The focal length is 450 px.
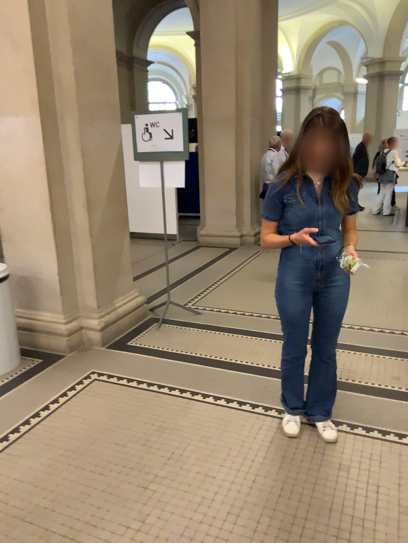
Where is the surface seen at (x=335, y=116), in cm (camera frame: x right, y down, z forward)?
(57, -67, 196)

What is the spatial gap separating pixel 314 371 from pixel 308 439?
36 cm

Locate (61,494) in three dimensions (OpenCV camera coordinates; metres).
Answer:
(-0.64, 1.01, 2.02)

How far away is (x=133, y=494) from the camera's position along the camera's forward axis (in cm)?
201

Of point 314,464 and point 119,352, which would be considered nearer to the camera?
point 314,464

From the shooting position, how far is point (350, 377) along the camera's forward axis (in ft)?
9.71

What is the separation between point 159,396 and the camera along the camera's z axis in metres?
2.82

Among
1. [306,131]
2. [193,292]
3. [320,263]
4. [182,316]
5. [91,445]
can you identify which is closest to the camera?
[306,131]

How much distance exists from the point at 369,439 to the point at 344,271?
92 cm

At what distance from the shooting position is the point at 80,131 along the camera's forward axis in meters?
3.27

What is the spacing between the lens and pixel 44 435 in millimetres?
2451

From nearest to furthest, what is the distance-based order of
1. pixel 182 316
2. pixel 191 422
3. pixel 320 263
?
1. pixel 320 263
2. pixel 191 422
3. pixel 182 316

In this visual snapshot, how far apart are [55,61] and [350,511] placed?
3.16 m

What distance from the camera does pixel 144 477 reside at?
6.93 feet

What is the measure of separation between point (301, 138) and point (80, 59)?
201 cm

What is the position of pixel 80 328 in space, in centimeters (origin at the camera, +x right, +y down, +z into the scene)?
(-98, 47, 357)

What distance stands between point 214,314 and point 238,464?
6.74ft

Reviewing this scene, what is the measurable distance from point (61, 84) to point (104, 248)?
1256 millimetres

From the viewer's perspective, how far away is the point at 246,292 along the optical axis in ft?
15.4

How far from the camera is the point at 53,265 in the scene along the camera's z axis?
3402 mm

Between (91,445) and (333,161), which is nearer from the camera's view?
(333,161)

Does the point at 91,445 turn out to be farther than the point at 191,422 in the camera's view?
No

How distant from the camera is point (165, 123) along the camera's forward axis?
3.78 m
